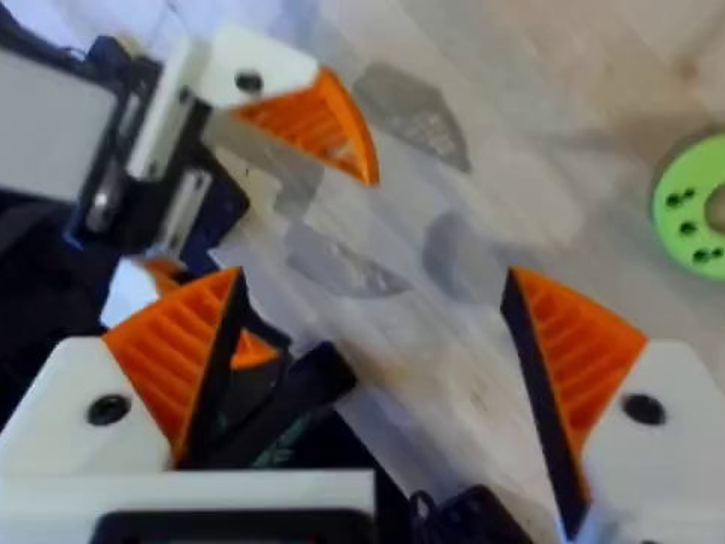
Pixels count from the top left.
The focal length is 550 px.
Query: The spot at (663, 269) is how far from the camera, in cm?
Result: Somewhere near 35.9 cm.
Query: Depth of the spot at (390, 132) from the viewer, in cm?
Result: Roughly 41.0 cm from the viewpoint.
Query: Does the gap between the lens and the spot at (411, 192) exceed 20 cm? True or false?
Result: True.
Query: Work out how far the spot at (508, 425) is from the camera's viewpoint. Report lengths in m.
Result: The spot at (508, 425) sits about 0.425 m away.
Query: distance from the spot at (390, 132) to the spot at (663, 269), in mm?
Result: About 210 mm, straight-line.
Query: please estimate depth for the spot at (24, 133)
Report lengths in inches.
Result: Looks like 9.4 in.
